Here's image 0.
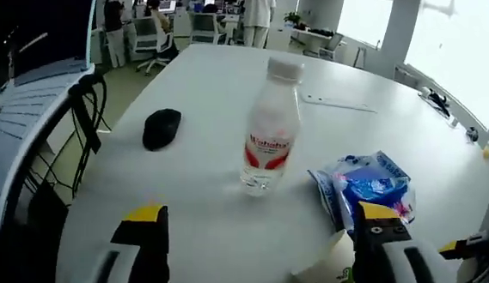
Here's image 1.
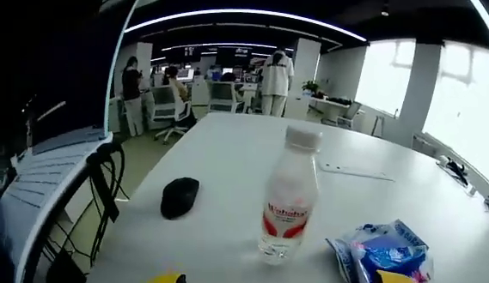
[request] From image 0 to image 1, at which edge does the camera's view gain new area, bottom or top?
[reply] top
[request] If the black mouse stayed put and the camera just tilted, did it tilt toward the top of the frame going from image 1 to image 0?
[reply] no
